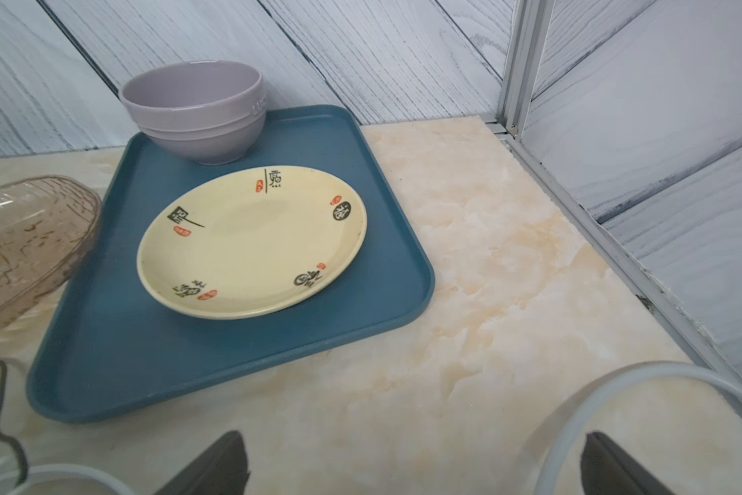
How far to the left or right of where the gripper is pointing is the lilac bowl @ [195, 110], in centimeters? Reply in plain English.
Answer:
Laterally, the lilac bowl @ [195, 110] lies away from the gripper tips by 17.7 centimeters to the left.
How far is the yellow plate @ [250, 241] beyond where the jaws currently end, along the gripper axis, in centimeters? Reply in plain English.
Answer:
The gripper's remaining advance to be level with the yellow plate @ [250, 241] is 15.3 centimeters.
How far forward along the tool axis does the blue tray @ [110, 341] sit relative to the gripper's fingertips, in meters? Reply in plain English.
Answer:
In the pointing direction, the distance still to close between the jaws and the blue tray @ [110, 341] is 0.085 meters.
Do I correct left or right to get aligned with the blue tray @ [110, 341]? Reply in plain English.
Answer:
From the hand's current position, the blue tray @ [110, 341] is to the left.
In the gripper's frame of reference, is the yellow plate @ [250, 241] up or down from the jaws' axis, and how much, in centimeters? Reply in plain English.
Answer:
For the arm to point straight at the yellow plate @ [250, 241], its up/down shift in gripper coordinates is 2.5 centimeters down.
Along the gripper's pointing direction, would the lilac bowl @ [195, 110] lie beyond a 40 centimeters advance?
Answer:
no
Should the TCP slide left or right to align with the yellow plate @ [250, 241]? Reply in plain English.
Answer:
For alignment with the yellow plate @ [250, 241], the direction of travel is left.
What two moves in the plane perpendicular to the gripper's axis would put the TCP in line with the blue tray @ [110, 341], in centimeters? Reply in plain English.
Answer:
The in-plane displacement from the gripper axis to the blue tray @ [110, 341] amounts to 17.7 centimeters to the left and 5.0 centimeters down.
